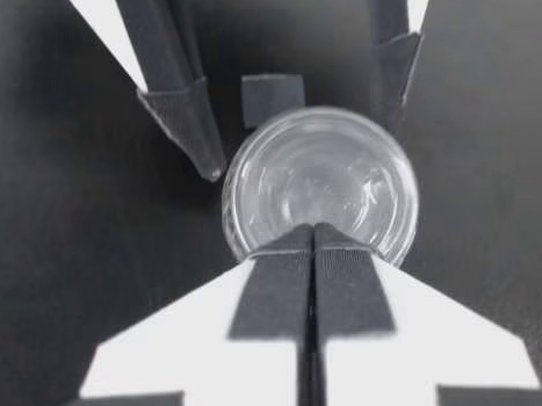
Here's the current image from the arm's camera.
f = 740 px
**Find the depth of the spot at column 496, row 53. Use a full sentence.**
In this image, the depth of the spot at column 496, row 53 is roughly 22.2cm.

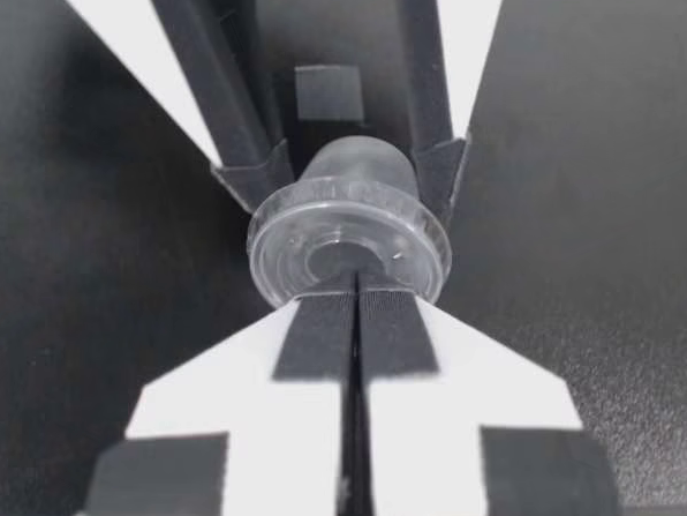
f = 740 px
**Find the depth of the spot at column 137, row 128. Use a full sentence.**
In this image, the depth of the spot at column 137, row 128 is roughly 18.6cm.

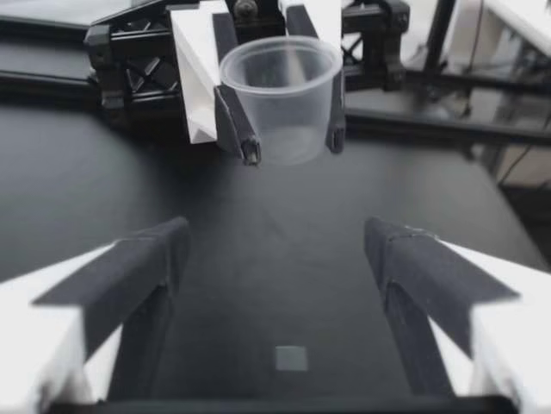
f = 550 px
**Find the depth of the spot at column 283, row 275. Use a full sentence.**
In this image, the depth of the spot at column 283, row 275 is roughly 38.2cm.

